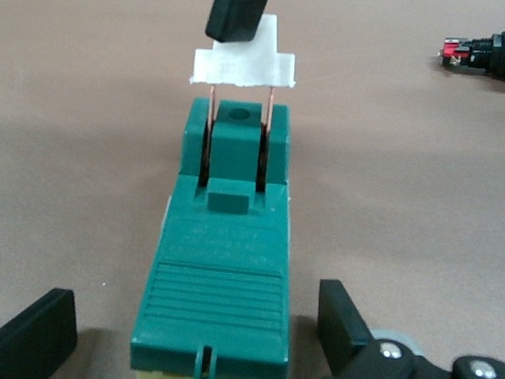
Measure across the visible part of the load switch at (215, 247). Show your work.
Physical size ≈ 4.3 cm
Edge pixels: (157, 247), (289, 247)
Apparent size = 289 - 157 = 132 px
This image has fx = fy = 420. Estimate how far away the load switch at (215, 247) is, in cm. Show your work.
Distance = focal length × physical size / apparent size = 420 × 4.3 / 132 = 13.7 cm
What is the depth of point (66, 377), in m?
0.132
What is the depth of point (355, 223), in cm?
19.0
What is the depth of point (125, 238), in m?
0.178
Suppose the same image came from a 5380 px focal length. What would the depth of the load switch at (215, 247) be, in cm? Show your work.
Distance = focal length × physical size / apparent size = 5380 × 4.3 / 132 = 175.3 cm
